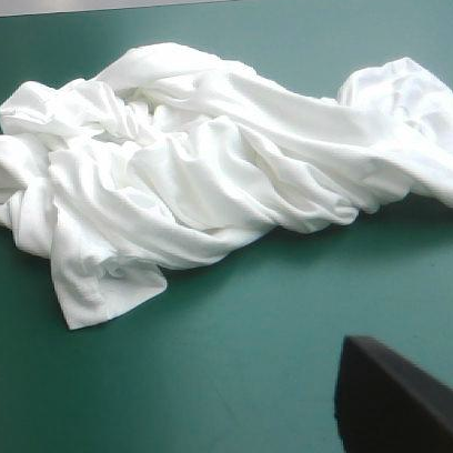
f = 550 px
How far ahead of your fingertips is the T-shirt at pixel (x=221, y=170), counting only the way the gripper faces?
Answer: 8.7 inches.
What is the lateral distance, with direction, from the gripper tips to the T-shirt at pixel (x=221, y=170)?
Answer: Right by 1.7 inches.
